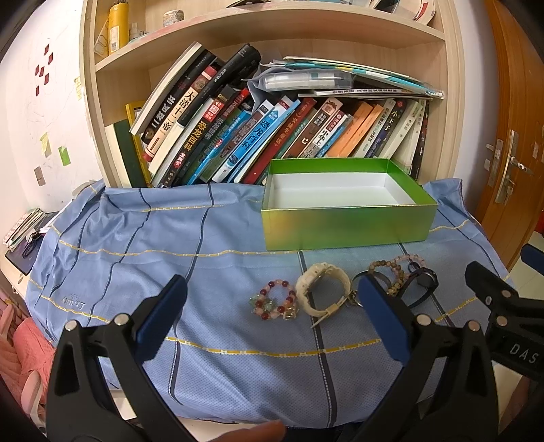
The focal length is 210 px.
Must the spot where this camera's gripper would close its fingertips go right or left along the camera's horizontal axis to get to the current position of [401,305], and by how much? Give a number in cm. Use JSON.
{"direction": "right", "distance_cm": 5.7}

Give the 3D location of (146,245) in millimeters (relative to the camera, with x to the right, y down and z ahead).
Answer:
(-238, 56, 341)

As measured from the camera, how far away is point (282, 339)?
196 mm

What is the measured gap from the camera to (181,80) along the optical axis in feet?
1.127

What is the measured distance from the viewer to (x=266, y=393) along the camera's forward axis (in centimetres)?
14.4

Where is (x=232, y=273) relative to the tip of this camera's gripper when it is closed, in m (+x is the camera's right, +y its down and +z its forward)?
(-0.056, 0.045, 0.148)

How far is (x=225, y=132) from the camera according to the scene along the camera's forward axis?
390mm

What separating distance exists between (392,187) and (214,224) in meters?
0.386

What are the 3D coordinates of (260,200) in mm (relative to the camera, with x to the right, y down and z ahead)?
(-26, -35, 445)

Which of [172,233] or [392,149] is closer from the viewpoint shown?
[172,233]

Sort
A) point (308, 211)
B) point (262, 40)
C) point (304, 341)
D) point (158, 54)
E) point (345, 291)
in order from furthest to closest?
point (262, 40)
point (158, 54)
point (308, 211)
point (345, 291)
point (304, 341)

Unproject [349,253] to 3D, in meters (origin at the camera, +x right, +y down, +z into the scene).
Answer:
(0.114, 0.055, 0.293)

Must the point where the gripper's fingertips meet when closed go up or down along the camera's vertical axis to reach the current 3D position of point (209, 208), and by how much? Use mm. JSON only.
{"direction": "up", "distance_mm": 51}

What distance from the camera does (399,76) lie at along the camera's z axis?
266 millimetres

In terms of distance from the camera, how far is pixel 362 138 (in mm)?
416

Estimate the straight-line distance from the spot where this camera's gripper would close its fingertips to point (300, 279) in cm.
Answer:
10.8

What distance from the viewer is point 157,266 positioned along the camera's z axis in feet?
0.962

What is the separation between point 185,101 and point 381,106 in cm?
41.5

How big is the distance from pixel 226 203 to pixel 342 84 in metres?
0.335

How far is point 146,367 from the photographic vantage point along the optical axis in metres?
0.157

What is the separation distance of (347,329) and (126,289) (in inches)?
12.28

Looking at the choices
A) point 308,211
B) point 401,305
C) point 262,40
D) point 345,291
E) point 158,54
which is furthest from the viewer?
point 262,40

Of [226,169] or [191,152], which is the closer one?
[191,152]

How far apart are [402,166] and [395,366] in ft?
1.481

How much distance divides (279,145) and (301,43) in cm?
33.1

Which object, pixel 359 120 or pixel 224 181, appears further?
pixel 224 181

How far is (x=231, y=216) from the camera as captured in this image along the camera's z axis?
0.395 metres
